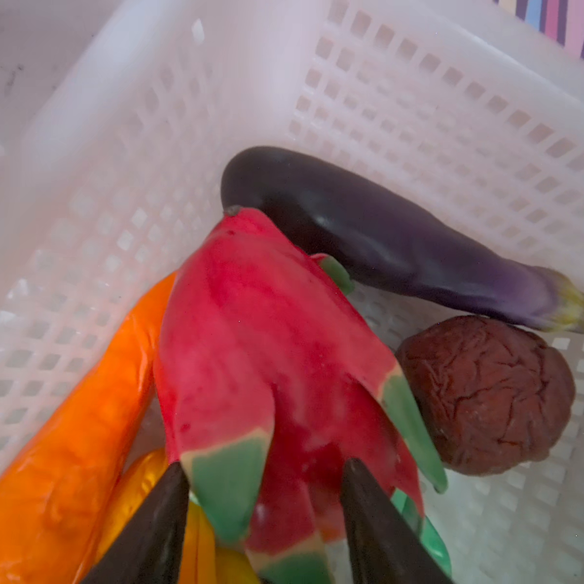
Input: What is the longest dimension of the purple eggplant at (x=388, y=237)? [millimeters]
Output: 181
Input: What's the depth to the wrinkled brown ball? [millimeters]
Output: 135
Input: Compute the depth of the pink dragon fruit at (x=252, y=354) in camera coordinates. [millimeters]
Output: 90
